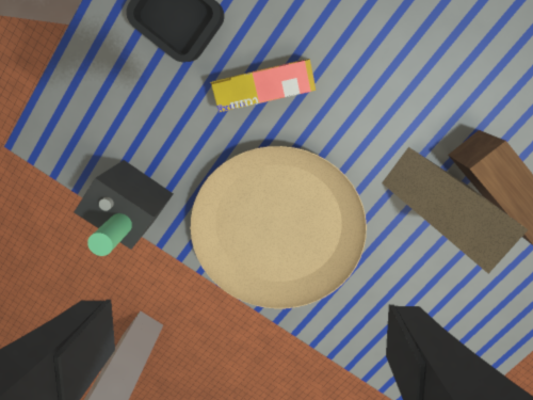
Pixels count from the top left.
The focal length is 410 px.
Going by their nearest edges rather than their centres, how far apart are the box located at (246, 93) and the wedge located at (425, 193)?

13.1 cm.

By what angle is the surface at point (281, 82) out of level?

0 deg.

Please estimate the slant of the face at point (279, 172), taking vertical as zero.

90 deg.

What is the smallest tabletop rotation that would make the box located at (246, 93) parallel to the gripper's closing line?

13 deg.

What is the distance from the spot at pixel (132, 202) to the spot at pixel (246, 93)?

16.8 cm.

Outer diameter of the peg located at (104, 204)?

1.3 cm.

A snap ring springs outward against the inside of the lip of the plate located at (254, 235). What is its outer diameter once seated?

20.9 cm.

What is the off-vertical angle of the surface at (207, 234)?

56 deg.

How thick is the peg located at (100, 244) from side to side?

2.4 cm.

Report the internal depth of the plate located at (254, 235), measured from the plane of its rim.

2.1 cm.

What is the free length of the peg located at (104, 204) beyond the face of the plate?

0.7 cm.

